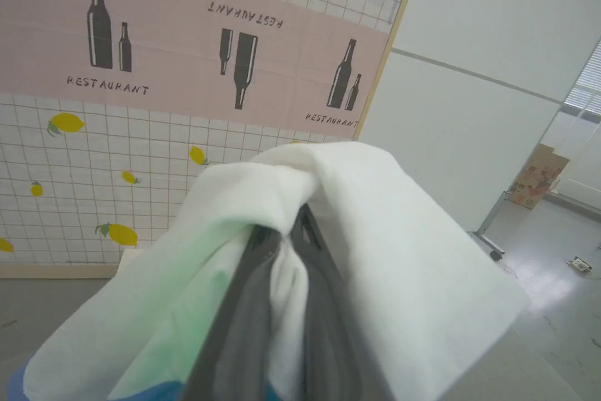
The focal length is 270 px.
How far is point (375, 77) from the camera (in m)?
0.758
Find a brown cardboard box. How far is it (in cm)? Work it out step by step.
Location: (546, 163)
Opposite edges: (517, 203), (553, 152)
Size in the image = sqrt((553 - 517)^2 + (203 - 152)^2) = 62 px
True size: about 49.8 cm
Distance from the camera = focal length * true size / size in the image = 270 * 49.8 / 62 = 216.9 cm
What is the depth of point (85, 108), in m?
0.628
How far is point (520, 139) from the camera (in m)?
1.288
